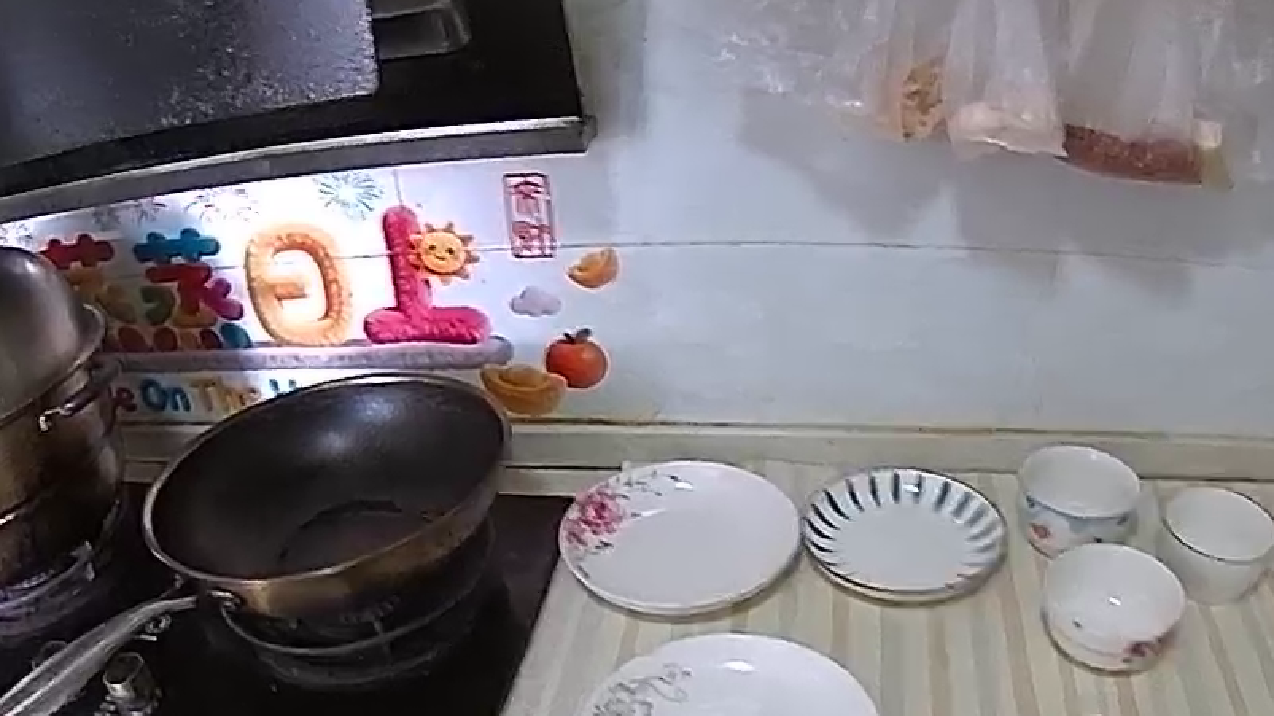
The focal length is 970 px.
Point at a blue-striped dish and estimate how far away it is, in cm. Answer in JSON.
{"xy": [907, 530], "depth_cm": 81.4}
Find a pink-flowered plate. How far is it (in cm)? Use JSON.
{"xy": [681, 535], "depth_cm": 82.9}
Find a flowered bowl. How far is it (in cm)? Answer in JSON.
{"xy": [1118, 605], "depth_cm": 67.1}
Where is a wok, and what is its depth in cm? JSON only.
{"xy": [326, 494], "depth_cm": 77.2}
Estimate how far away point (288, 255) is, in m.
0.83
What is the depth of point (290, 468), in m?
0.77
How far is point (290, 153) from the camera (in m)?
0.69
